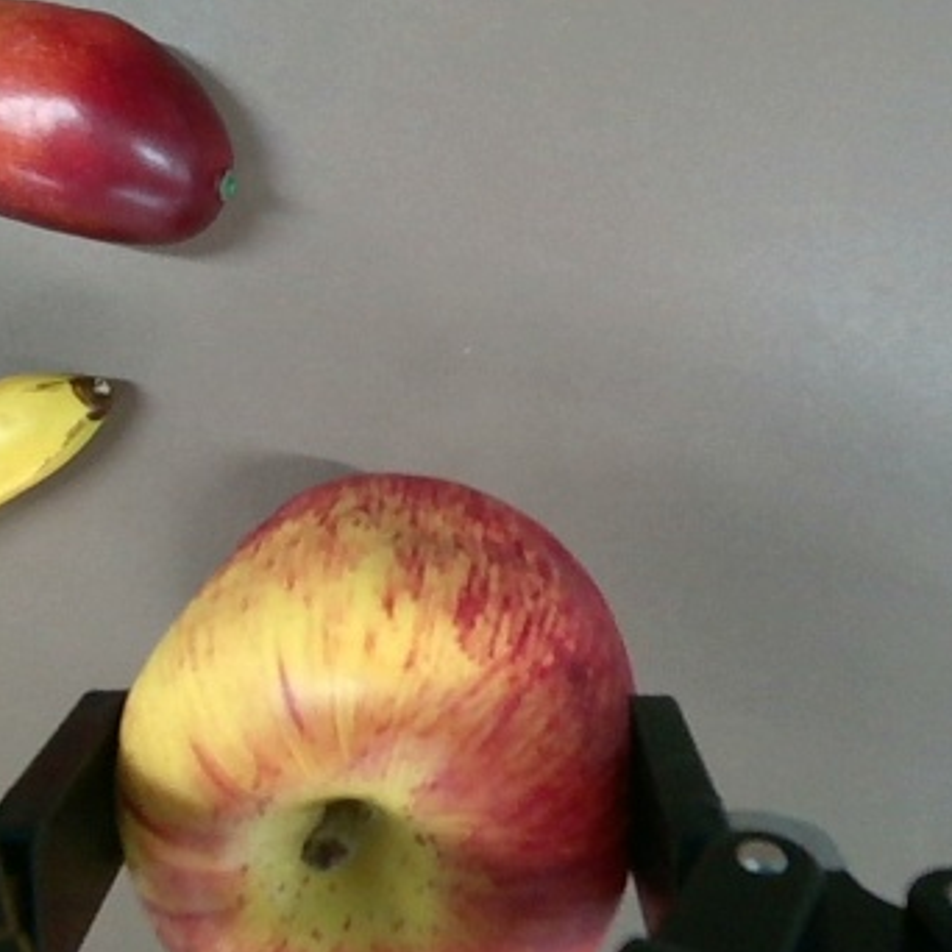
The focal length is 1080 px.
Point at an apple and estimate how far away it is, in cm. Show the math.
Location: (371, 772)
Edges: (121, 747), (627, 747)
Span in pixels = 627 - 121 = 506 px
Real span ≈ 6.2 cm
Depth = focal length · real span / span in pixels = 1080 · 6.2 / 506 = 13.2 cm
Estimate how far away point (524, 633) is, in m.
0.13
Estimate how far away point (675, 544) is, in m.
0.38
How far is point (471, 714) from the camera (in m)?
0.12
